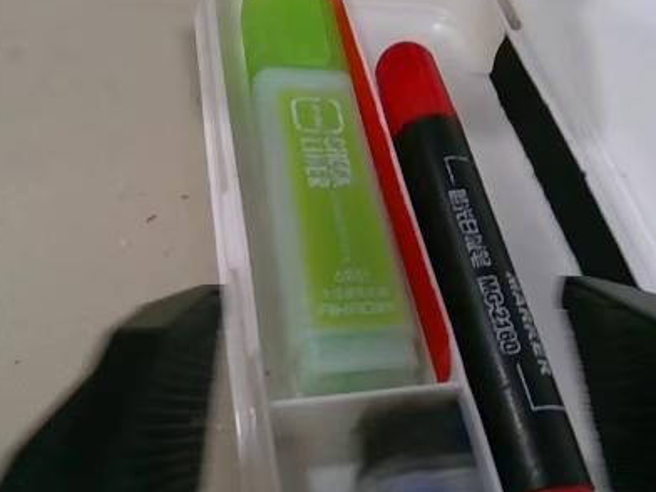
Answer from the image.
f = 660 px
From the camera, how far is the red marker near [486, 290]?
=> The camera sees the red marker near [486, 290] at a depth of 0.138 metres.
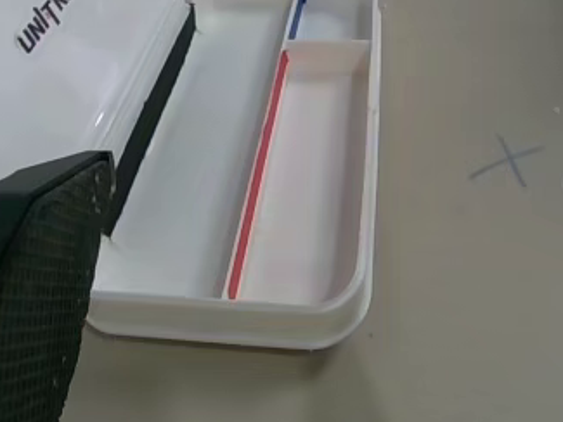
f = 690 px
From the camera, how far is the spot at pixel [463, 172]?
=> The camera sees the spot at pixel [463, 172] at a depth of 0.238 metres.
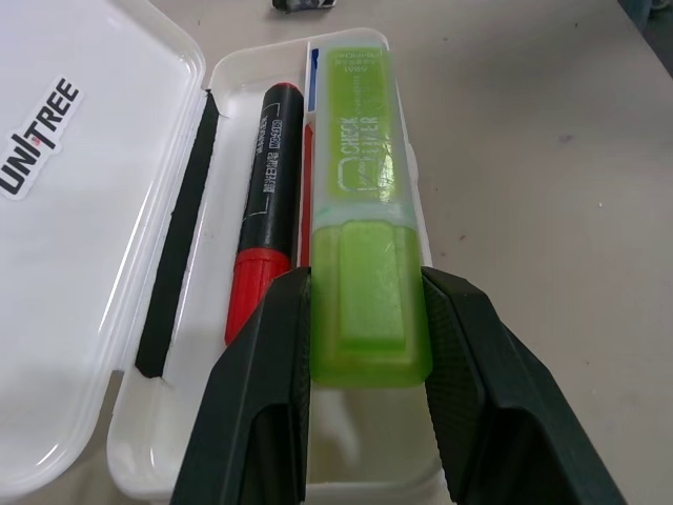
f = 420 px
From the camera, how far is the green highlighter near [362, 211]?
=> The camera sees the green highlighter near [362, 211] at a depth of 0.102 metres.
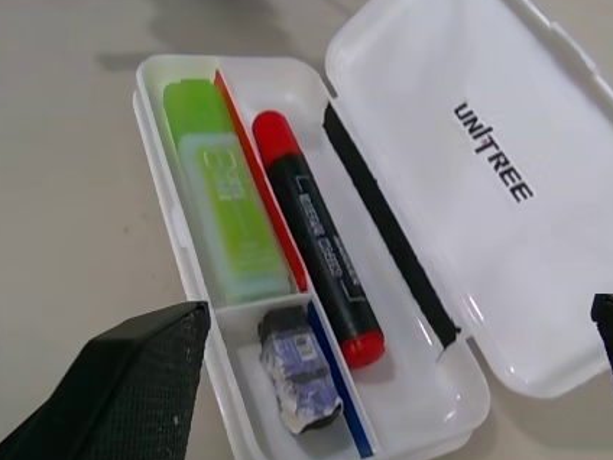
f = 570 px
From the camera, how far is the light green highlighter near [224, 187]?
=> The camera sees the light green highlighter near [224, 187] at a depth of 0.233 metres.
